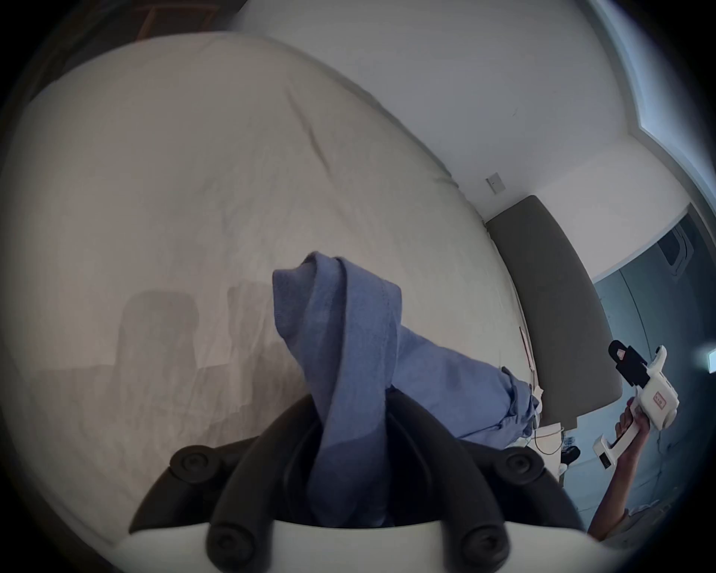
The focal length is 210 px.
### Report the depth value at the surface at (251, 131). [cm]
19.5 cm

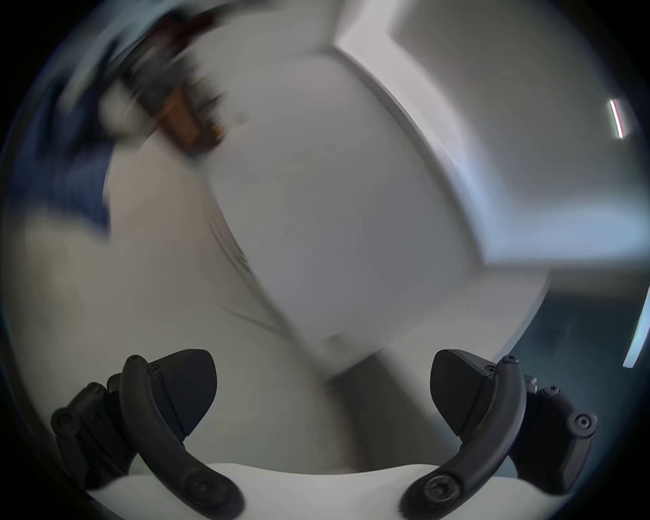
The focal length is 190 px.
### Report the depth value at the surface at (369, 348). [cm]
147.7 cm

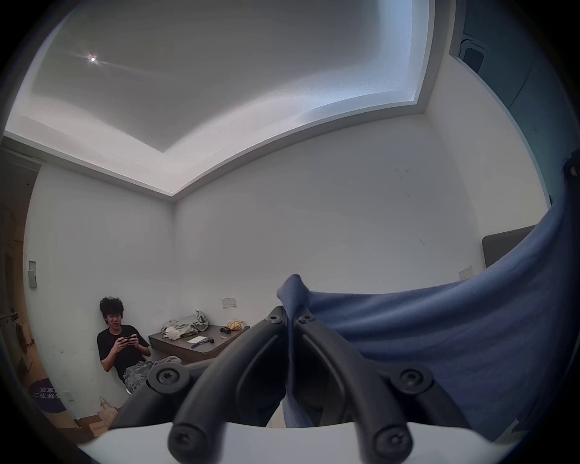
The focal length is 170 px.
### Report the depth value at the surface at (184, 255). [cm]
181.6 cm

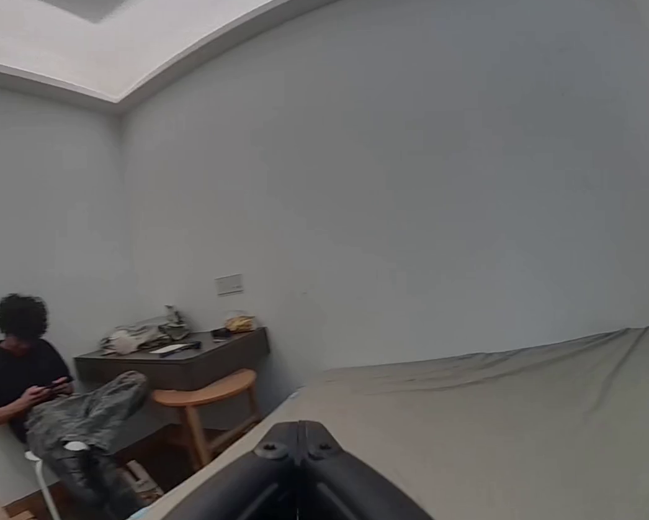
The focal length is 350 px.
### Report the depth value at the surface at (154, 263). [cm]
207.3 cm

